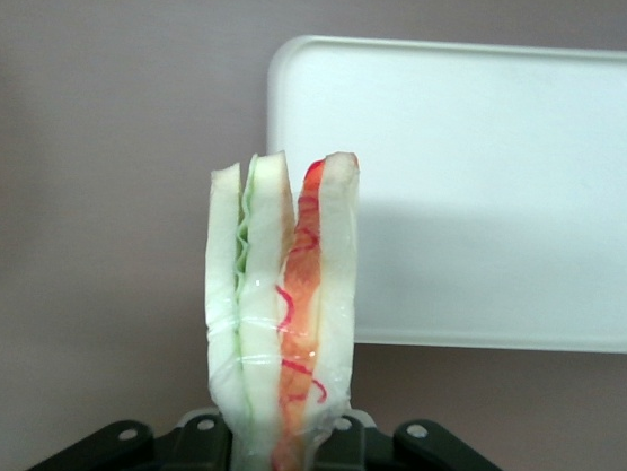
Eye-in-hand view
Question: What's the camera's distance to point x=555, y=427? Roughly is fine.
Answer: ~450 mm.

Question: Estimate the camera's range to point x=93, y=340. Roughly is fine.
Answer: ~429 mm.

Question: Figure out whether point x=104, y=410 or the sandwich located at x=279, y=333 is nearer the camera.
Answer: The sandwich located at x=279, y=333.

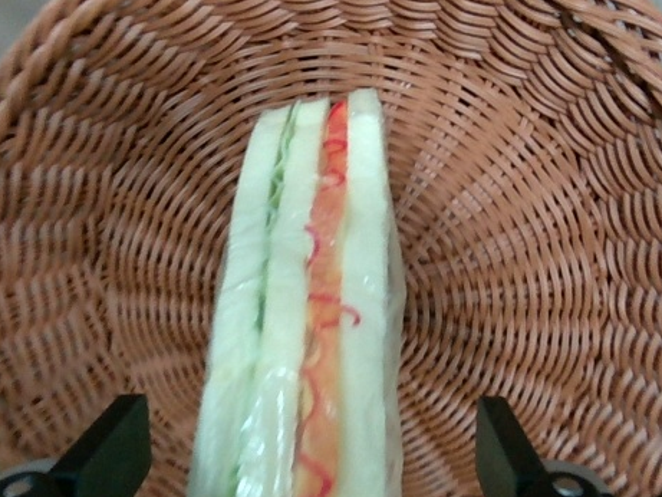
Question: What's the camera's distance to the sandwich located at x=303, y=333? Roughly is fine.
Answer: ~153 mm.

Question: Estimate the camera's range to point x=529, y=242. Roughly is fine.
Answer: ~220 mm.

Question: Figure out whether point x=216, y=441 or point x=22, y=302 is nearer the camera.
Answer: Point x=216, y=441.

